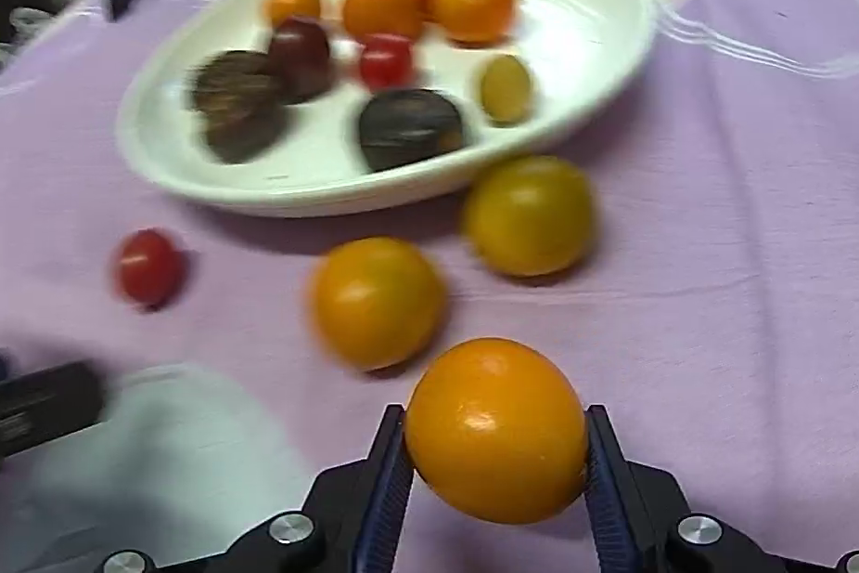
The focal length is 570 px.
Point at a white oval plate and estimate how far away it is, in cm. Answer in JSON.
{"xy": [584, 23], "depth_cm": 26.6}
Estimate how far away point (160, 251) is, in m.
0.185
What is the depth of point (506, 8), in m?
0.252
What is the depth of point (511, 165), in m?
0.173
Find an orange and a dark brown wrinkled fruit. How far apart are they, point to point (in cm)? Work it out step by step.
Orange: at (496, 425), depth ≈ 10.1 cm
Dark brown wrinkled fruit: at (403, 123), depth ≈ 19.1 cm
Offset across the image ≈ 8.6 cm
Depth offset = 19.1 − 10.1 = 9.0 cm
Total distance = √(offset across the image² + depth offset²) = √(8.6² + 9.0²) = 12.4 cm
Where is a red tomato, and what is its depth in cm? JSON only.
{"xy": [147, 266], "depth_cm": 18.2}
